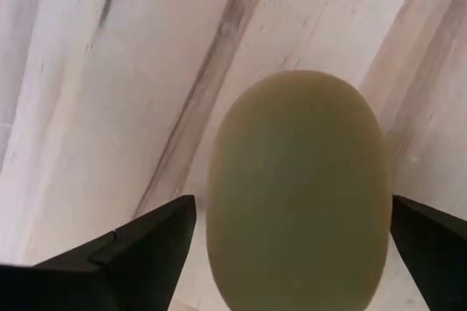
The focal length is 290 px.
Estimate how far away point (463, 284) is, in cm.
7.1
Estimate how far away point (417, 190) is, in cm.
10.3
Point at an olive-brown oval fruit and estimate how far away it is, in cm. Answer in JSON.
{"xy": [299, 188], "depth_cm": 7.1}
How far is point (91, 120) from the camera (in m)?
0.101
